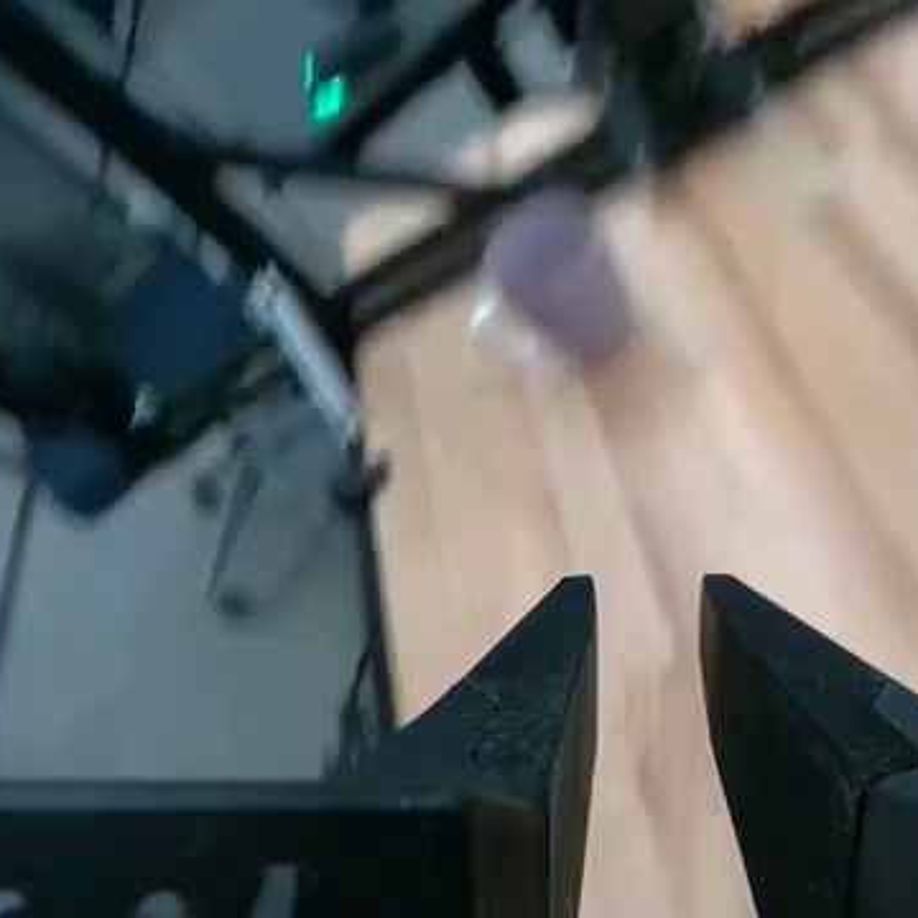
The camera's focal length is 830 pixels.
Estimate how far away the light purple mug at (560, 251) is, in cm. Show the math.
Real size ~ 11.1 cm
Opposite edges: (550, 351), (567, 192)
Size in the image = sqrt((567 - 550)**2 + (351 - 192)**2) = 160 px
Distance = focal length * real size / size in the image = 830 * 11.1 / 160 = 57.6 cm
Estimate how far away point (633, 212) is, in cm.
69.4
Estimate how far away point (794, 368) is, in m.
0.549
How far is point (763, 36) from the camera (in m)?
0.706
